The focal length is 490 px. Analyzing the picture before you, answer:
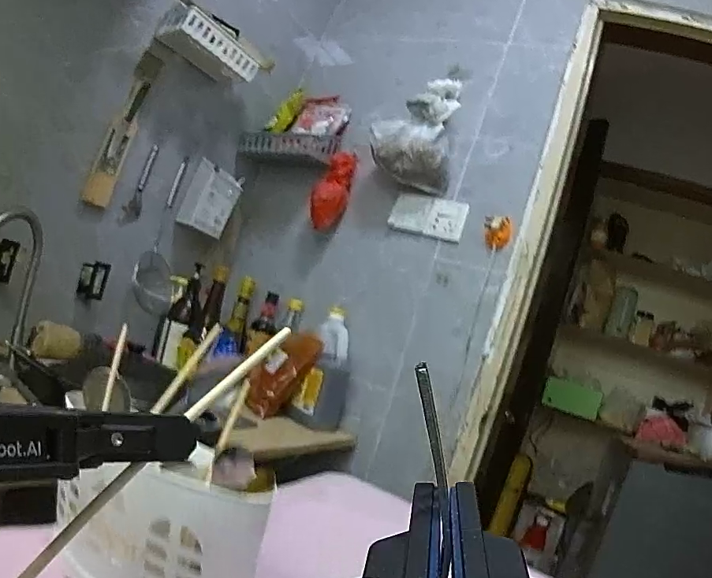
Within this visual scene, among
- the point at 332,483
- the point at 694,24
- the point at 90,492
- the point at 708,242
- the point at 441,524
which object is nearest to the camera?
the point at 441,524

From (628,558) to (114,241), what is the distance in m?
1.483

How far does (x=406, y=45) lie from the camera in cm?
120.9

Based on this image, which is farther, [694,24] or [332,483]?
[694,24]

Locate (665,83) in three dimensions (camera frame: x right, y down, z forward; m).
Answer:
(1.212, -0.925, 1.589)

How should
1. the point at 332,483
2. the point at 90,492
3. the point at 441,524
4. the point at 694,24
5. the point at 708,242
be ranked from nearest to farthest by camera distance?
the point at 441,524 → the point at 90,492 → the point at 332,483 → the point at 694,24 → the point at 708,242

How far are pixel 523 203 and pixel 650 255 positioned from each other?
4.691ft

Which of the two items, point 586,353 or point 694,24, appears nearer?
point 694,24

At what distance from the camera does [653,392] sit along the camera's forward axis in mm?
1833

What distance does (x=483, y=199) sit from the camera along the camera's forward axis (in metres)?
1.007

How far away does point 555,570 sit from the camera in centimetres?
149.9

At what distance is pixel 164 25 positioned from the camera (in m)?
0.903

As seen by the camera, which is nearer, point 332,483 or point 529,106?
point 332,483

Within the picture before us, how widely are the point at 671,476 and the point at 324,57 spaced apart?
1.516 metres

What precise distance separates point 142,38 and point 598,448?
7.279 ft

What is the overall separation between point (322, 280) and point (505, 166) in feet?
1.606

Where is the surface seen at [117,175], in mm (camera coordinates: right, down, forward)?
(-526, -264, 954)

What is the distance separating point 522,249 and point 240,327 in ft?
2.148

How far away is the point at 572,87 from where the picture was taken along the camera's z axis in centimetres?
97.6

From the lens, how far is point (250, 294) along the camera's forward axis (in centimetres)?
118.5

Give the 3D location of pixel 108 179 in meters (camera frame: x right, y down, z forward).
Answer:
(-0.540, -0.253, 0.938)

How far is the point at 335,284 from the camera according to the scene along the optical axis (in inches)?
44.25

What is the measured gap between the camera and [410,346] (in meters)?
1.009
